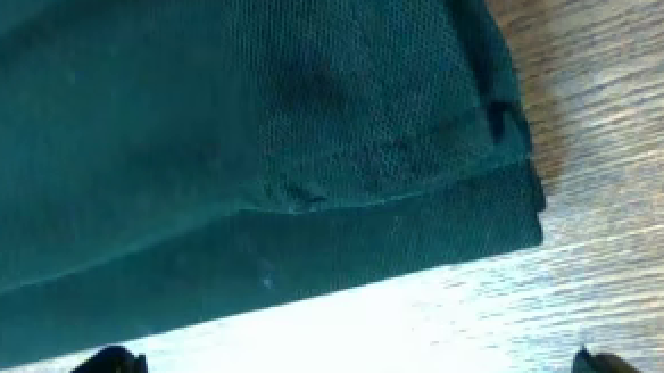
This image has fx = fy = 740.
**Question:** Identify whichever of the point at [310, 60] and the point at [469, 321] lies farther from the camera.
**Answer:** The point at [469, 321].

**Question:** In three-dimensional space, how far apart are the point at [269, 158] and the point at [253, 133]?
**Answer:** 6 mm.

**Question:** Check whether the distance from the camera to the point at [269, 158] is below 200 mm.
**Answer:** Yes.

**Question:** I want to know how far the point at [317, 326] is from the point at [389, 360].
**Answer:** 20 mm.

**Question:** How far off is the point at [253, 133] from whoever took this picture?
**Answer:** 142 mm.

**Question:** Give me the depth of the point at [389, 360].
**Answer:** 189 mm.

